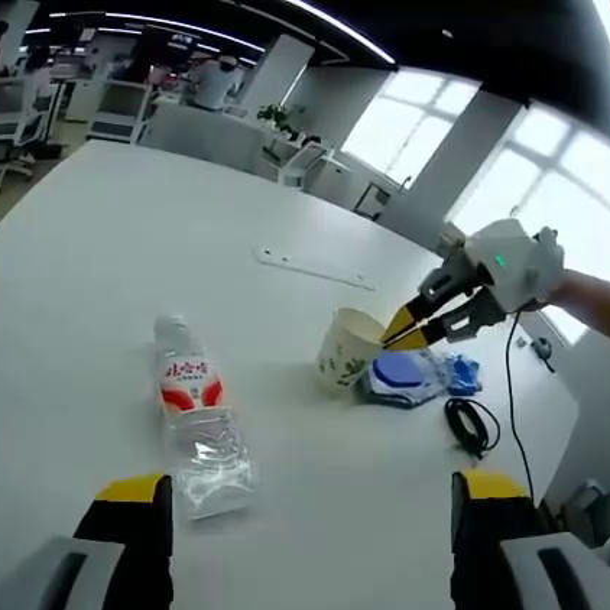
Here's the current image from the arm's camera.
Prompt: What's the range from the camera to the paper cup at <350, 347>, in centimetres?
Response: ~31.2 cm

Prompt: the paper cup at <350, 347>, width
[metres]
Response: ~0.055 m

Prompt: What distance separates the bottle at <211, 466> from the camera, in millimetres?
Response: ~190 mm

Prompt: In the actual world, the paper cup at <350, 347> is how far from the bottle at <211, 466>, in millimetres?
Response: ~182 mm

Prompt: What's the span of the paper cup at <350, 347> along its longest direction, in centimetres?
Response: ~9.5 cm

